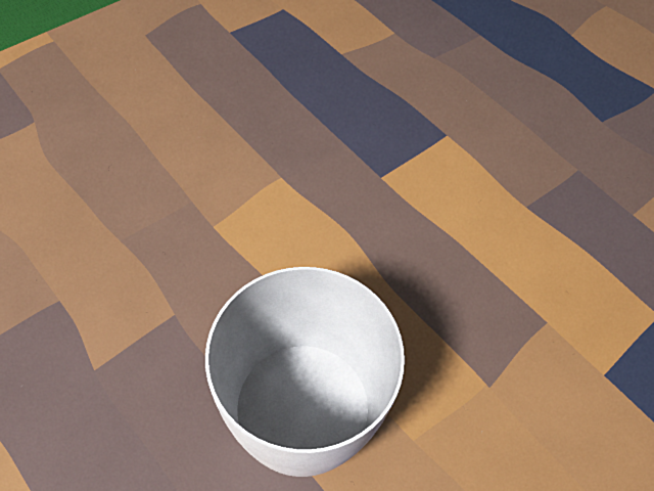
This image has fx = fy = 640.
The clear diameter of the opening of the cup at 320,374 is 90 mm.
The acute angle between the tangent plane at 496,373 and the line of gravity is 90 degrees.
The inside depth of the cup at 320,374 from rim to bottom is 77 mm.
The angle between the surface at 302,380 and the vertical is 90 degrees.
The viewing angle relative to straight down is 33 degrees.
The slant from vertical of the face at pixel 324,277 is 1 degree.
